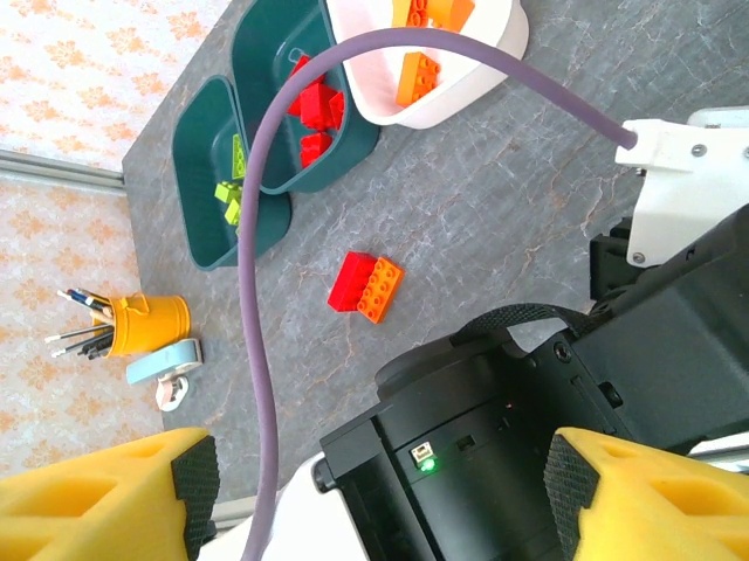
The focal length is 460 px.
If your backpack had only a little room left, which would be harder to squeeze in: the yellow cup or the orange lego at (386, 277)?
the yellow cup
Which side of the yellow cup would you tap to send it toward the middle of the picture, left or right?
left
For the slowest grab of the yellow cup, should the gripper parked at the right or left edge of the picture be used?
right
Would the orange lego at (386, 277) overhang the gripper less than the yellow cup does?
yes
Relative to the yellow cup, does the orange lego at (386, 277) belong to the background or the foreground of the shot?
the foreground
